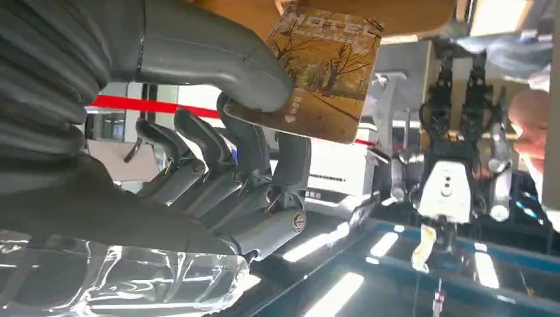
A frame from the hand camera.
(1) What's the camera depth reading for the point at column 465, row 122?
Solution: The depth of the point at column 465, row 122 is 178 cm.
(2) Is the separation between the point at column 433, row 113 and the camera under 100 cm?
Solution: no
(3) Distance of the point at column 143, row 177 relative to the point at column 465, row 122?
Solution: The point at column 465, row 122 and the point at column 143, row 177 are 188 cm apart.
